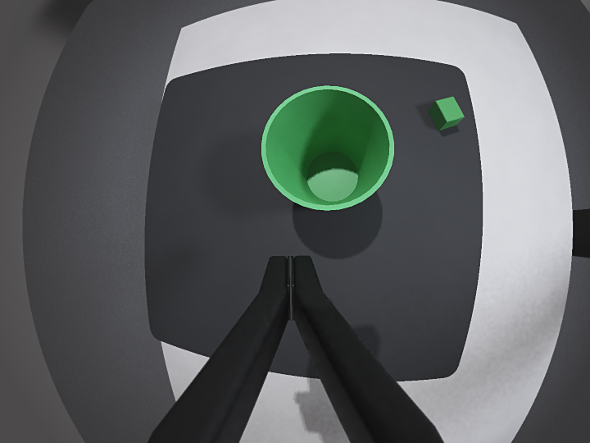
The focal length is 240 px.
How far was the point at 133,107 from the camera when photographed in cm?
137.7

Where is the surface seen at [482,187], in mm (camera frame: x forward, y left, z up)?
(213, -214, 39)

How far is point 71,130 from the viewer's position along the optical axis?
159.2cm

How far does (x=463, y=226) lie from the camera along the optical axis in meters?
0.217

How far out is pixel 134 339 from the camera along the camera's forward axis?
133.6 centimetres

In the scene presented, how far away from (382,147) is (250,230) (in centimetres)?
16.8

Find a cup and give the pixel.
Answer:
[327,148]

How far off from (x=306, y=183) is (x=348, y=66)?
0.161 metres

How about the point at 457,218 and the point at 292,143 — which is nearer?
the point at 292,143

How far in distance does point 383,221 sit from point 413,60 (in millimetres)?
212

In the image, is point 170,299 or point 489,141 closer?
point 489,141

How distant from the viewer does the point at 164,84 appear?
132.4cm

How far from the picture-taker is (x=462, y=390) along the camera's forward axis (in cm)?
20.6

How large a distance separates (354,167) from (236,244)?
15.4 cm

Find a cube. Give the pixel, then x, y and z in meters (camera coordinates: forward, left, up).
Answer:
(446,113), at (0.198, -0.159, 0.113)

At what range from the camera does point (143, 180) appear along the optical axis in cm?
132.0

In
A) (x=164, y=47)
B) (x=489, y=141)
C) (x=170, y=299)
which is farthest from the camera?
(x=164, y=47)

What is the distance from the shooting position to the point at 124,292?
135.0cm

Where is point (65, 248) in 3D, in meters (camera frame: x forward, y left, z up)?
(1.548, 2.243, -0.260)
